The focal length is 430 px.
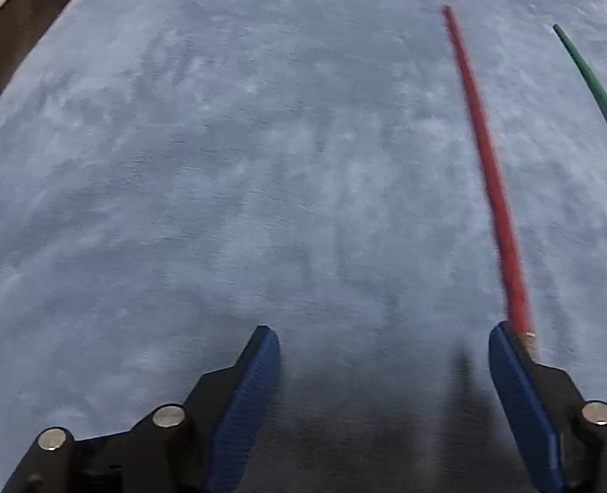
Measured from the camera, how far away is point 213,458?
7.3cm

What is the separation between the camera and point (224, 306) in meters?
0.161

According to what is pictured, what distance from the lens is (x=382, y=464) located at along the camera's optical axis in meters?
0.131

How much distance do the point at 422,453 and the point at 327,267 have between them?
7.7cm

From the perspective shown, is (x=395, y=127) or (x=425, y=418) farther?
(x=395, y=127)

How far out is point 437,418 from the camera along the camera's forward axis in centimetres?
13.5

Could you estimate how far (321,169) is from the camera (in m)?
0.182

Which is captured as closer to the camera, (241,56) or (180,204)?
(180,204)

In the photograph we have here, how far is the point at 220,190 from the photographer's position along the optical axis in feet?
0.598

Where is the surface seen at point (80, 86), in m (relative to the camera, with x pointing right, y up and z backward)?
(-0.141, 0.093, -0.226)

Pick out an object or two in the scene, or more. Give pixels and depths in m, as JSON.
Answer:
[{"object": "red chopstick", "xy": [495, 179], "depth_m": 0.169}]

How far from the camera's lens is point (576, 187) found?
6.55 inches

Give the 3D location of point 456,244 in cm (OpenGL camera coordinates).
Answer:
(6.0, 0.0, -16.2)

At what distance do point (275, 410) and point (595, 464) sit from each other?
107mm

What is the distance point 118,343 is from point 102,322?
1.2 cm

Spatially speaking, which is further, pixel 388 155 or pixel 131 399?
pixel 388 155

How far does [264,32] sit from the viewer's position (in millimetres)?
226

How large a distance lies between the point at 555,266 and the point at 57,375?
0.697 feet
